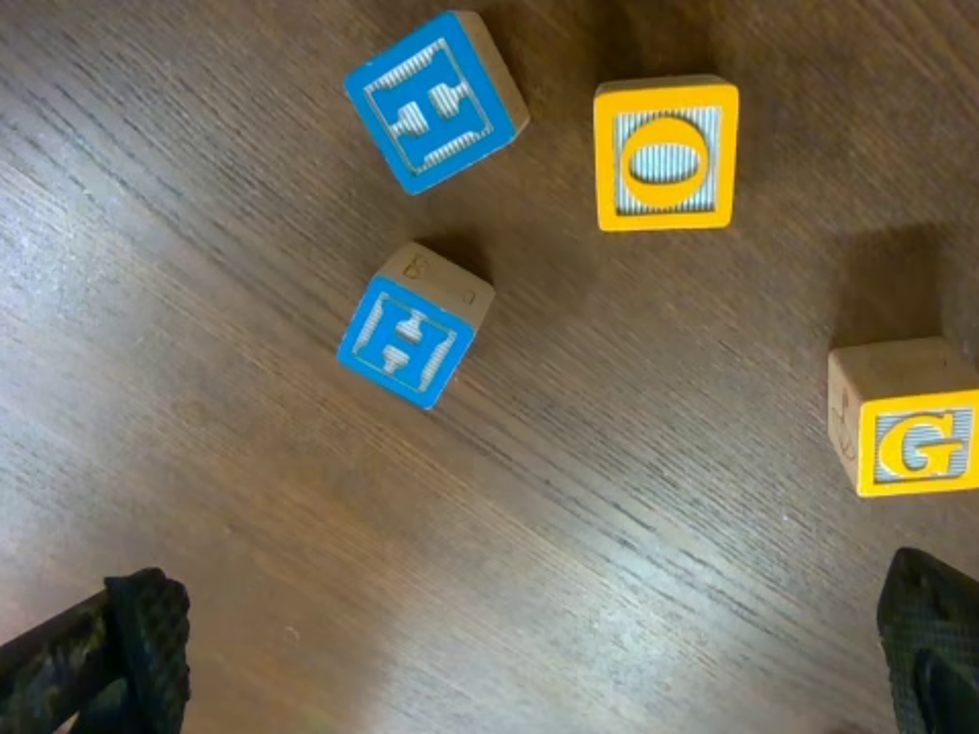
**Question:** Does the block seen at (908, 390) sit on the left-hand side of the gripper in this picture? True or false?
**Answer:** false

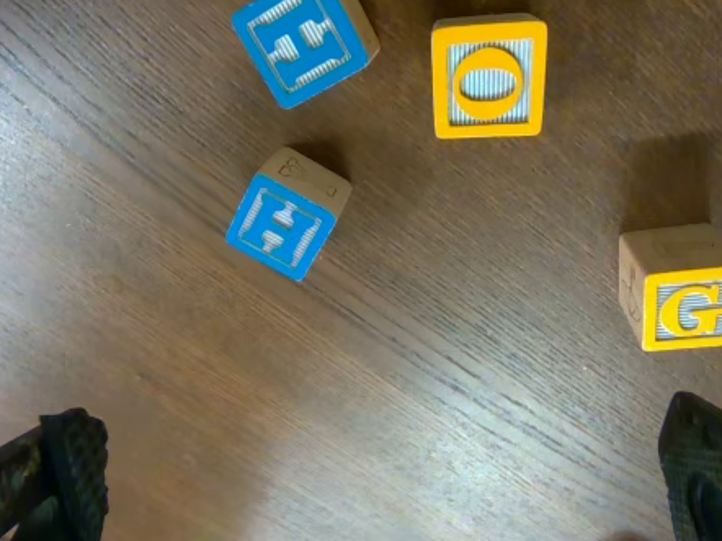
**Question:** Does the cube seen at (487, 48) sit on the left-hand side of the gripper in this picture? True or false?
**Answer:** false

